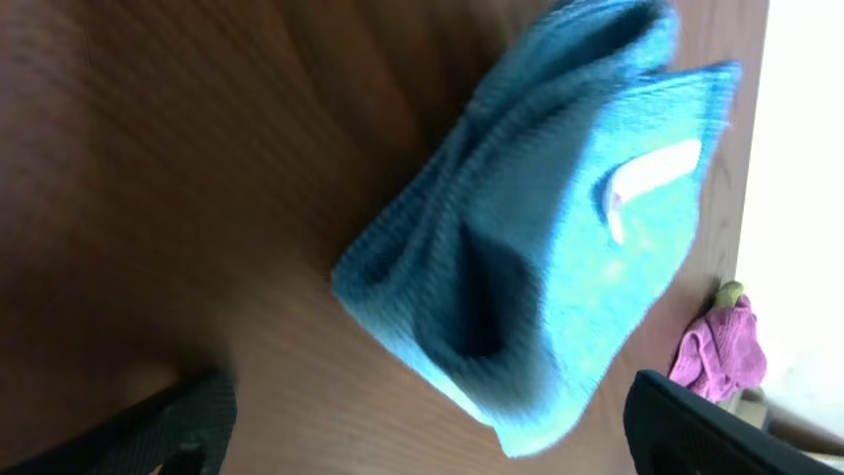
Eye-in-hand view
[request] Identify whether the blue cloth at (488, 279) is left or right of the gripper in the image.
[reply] right
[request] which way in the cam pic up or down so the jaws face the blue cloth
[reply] up
